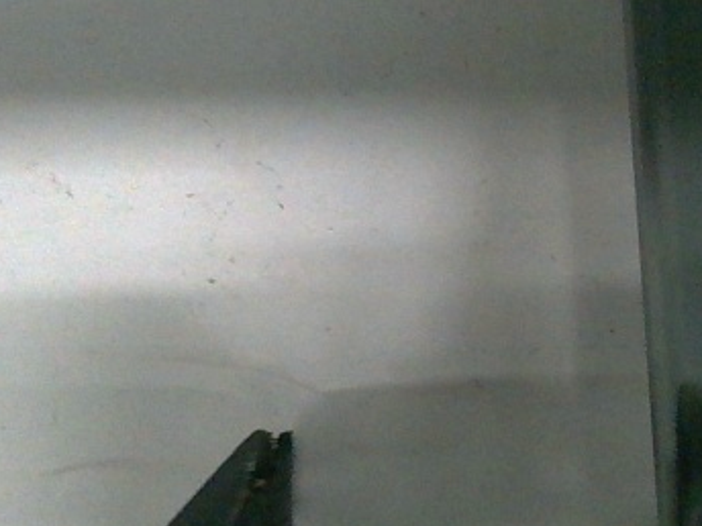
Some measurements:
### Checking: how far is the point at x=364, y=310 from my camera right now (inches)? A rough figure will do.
The camera is 4 inches from the point at x=364, y=310.

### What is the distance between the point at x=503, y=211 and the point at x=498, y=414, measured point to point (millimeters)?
26 millimeters

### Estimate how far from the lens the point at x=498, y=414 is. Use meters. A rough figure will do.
0.10 meters or so.

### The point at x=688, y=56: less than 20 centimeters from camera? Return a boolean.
true

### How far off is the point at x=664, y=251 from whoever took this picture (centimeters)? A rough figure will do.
About 10 centimeters from the camera.

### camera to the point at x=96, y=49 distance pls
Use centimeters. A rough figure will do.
Around 11 centimeters.

